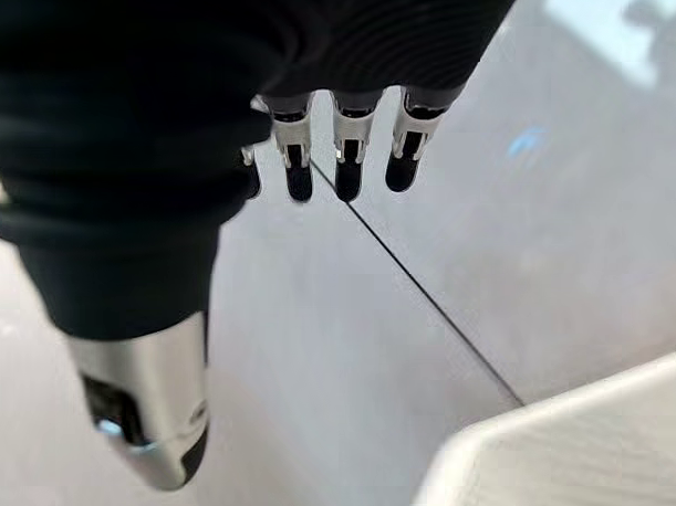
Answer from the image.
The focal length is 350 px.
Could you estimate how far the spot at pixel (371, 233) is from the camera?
It's 20.6in away.

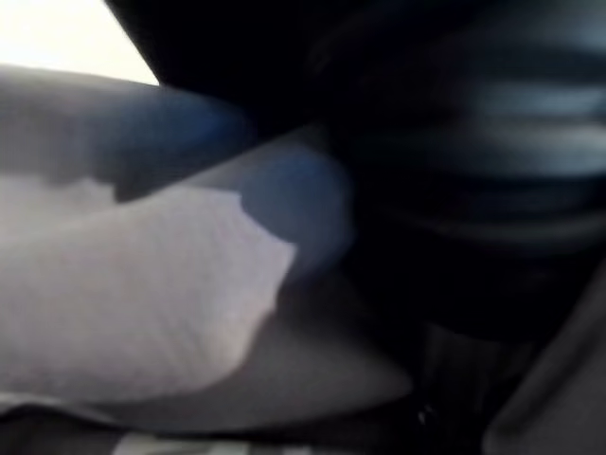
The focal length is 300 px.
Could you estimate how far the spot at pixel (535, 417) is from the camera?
It's 2.6in away.

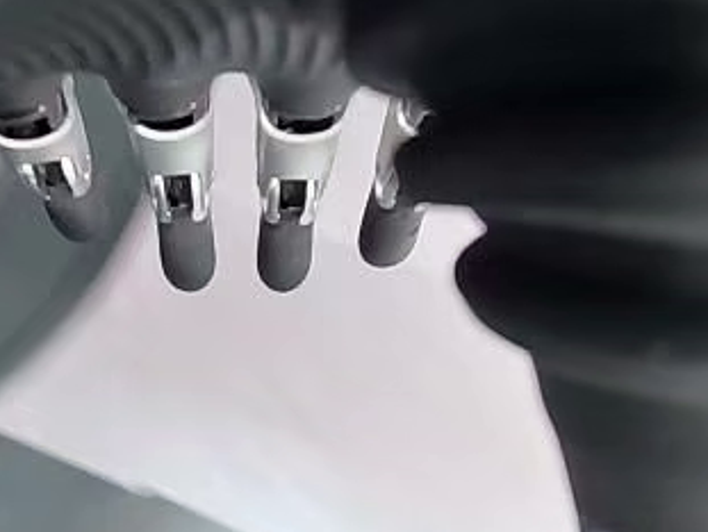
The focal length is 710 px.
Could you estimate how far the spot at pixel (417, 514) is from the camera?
It's 15.6in away.

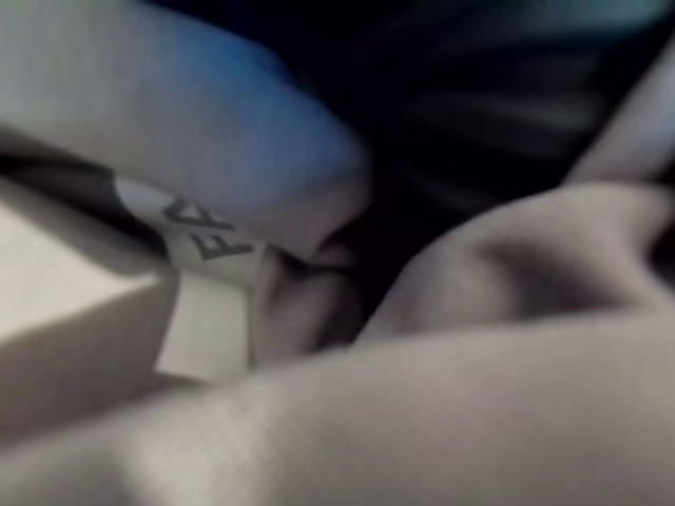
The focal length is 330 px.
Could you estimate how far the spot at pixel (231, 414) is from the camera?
It's 2.1in away.

